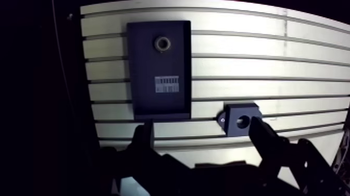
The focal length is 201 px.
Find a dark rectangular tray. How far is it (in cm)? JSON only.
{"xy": [155, 67], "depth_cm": 41.8}
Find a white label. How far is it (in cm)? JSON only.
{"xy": [167, 84], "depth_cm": 43.0}
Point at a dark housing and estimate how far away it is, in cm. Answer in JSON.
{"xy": [232, 111], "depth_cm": 43.6}
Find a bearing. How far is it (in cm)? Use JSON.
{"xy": [164, 43], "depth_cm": 39.8}
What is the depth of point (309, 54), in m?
0.412
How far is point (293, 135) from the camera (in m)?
0.494
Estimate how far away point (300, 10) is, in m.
0.377
